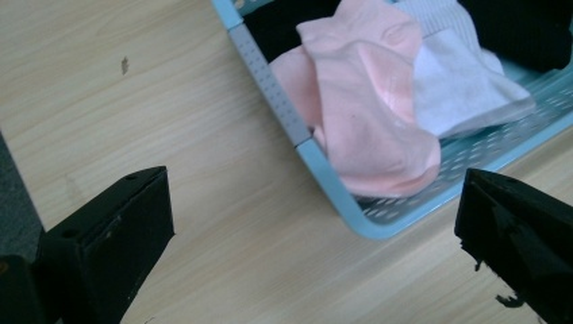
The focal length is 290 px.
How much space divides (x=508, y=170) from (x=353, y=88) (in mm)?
159

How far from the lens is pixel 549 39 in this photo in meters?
0.240

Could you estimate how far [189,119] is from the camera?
0.244 m

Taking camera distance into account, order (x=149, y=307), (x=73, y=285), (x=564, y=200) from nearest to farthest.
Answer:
(x=73, y=285), (x=149, y=307), (x=564, y=200)

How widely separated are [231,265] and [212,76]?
0.157 metres

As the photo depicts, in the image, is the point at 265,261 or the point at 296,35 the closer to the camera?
the point at 265,261

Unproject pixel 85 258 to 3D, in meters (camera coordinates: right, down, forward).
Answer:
(-0.038, 0.019, 0.056)

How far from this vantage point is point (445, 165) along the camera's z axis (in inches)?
8.49

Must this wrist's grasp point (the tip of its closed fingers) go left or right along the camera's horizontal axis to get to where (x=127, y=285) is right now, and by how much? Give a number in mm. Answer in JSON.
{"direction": "left", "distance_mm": 48}

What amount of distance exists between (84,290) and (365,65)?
21.8cm

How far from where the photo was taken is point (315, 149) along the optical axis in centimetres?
15.8

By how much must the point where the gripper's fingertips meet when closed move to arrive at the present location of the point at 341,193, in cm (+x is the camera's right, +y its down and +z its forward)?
(1.9, 1.0, 4.2)

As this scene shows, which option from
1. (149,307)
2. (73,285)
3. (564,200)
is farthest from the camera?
(564,200)

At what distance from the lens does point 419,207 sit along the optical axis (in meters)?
0.156

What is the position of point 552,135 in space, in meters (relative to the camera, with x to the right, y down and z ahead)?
(0.150, -0.015, 0.163)

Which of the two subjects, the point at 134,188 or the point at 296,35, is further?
the point at 296,35

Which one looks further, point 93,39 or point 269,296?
point 93,39

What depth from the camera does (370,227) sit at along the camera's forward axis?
0.497 ft

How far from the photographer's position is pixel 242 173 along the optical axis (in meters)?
0.238

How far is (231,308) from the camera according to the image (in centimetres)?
22.0

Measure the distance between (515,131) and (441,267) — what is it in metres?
0.115

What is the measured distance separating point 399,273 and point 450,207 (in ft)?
0.228

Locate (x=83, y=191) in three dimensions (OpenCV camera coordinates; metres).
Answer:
(-0.161, 0.024, 0.231)

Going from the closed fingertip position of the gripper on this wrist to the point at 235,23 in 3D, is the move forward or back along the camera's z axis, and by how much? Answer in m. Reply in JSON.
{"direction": "forward", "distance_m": 0.057}

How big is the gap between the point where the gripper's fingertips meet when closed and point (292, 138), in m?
0.051

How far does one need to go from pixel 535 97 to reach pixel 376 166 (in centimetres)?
17.9

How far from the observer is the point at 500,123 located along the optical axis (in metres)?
0.223
